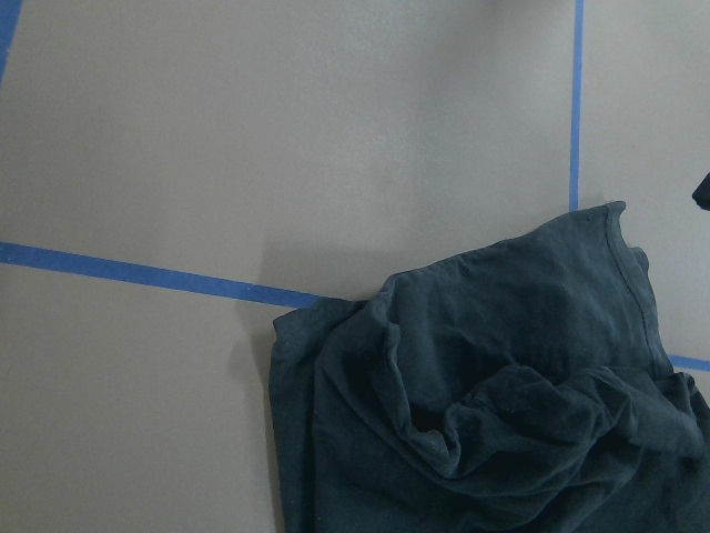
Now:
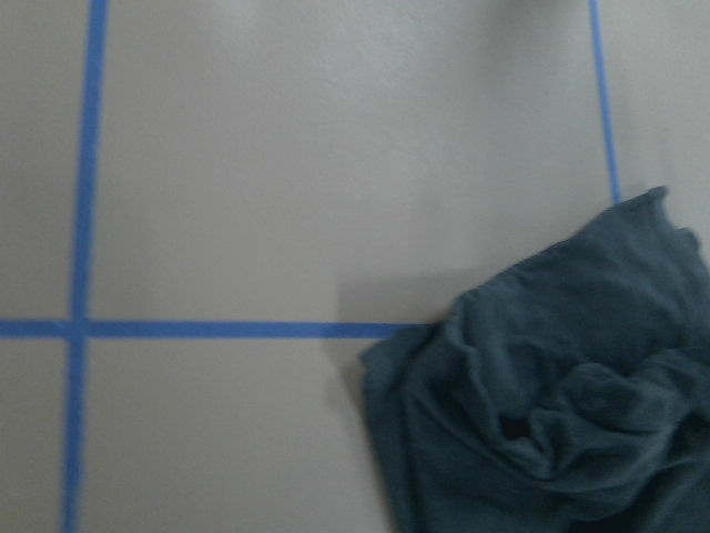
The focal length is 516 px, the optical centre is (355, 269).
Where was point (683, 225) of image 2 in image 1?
[636, 244]
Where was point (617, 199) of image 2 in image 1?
[574, 206]
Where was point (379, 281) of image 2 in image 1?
[310, 246]
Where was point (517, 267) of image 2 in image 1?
[461, 256]
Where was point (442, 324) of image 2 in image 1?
[369, 301]
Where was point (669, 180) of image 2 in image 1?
[628, 196]
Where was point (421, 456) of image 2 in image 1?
[323, 438]
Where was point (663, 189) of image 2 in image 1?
[622, 204]
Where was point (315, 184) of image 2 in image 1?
[255, 131]
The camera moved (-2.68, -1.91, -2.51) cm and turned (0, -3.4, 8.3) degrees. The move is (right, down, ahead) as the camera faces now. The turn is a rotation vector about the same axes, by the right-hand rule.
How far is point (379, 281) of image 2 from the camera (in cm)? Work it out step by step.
Same point in image 1: (310, 246)
Lens distortion: small
With the camera's turn undone = (310, 246) rotated by (0, 3.4, -8.3) degrees = (338, 251)
Disparity in x = 338 - 379 = -41 px
Pixels from centre = 338 - 355 = -17 px
Depth = (focal length * move right - pixels from centre * move ahead) / disparity = (516 * (-2.68) - (-17) * (-2.51)) / (-41) = (-1382.88 - 42.67) / (-41) = -1425.55 / (-41) = 34.8 cm
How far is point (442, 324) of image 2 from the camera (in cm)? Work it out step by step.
Same point in image 1: (369, 301)
Lens distortion: small
With the camera's turn undone = (369, 301) rotated by (0, 3.4, -8.3) degrees = (404, 297)
Disparity in x = 404 - 442 = -38 px
Pixels from centre = 404 - 355 = 49 px
Depth = (focal length * move right - pixels from centre * move ahead) / disparity = (516 * (-2.68) - 49 * (-2.51)) / (-38) = (-1382.88 - (-122.99)) / (-38) = -1259.89 / (-38) = 33.2 cm
